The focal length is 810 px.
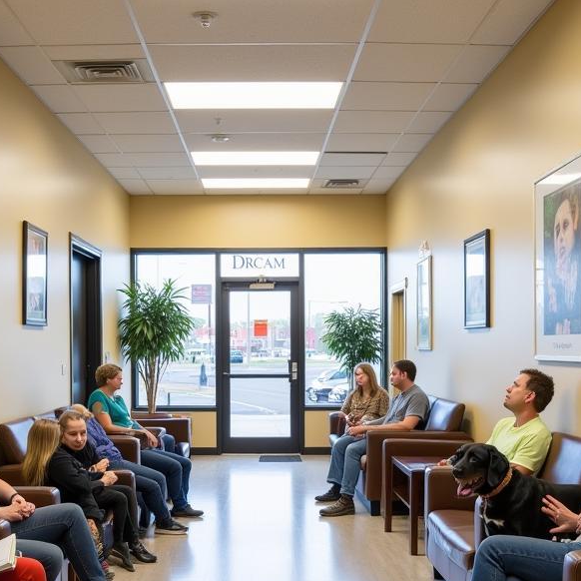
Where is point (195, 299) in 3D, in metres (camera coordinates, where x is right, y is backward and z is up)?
(-1.16, -9.86, -0.12)

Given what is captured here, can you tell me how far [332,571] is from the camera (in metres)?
4.61

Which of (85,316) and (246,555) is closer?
(246,555)

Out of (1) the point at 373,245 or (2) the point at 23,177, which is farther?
(1) the point at 373,245

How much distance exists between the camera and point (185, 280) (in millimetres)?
9879

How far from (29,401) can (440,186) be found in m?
3.81

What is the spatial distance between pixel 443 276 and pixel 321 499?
7.08ft

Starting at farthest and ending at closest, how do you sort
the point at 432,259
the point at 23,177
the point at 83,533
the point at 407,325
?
1. the point at 407,325
2. the point at 432,259
3. the point at 23,177
4. the point at 83,533

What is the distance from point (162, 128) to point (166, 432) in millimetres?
2694

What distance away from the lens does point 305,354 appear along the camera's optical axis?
987cm

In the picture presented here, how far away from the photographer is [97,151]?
24.9 feet

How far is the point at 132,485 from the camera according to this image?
16.3 feet

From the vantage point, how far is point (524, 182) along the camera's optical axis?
4.89m

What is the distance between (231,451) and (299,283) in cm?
223

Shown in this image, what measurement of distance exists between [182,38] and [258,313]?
5.41m

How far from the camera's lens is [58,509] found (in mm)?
3440

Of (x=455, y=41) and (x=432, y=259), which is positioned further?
(x=432, y=259)

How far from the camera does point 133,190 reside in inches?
374

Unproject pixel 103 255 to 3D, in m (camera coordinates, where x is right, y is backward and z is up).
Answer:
(-1.89, -8.16, 0.35)

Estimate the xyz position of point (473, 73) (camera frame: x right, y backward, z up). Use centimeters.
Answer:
(121, -557, 142)

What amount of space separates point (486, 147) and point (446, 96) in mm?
626

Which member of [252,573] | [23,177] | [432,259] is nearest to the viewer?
[252,573]

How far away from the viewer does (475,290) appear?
19.3ft
